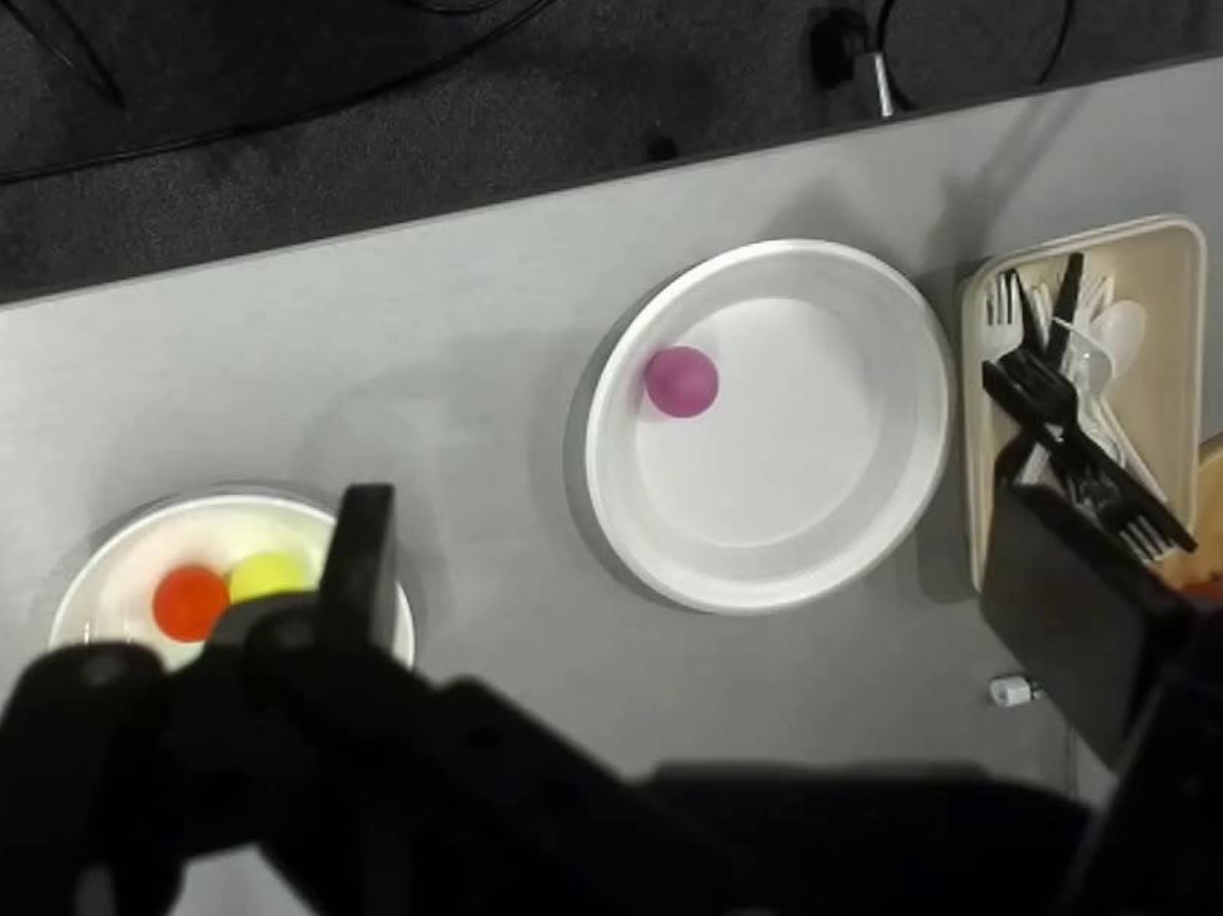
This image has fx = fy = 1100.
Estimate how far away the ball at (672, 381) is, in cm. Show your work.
True span ≈ 4.0 cm
Opposite edges: (643, 381), (718, 381)
Span in pixels = 718 - 643 = 75 px
Depth = focal length · true span / span in pixels = 1100 · 4.0 / 75 = 58.7 cm
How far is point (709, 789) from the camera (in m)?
0.10
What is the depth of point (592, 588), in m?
0.66
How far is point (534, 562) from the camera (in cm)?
64.4
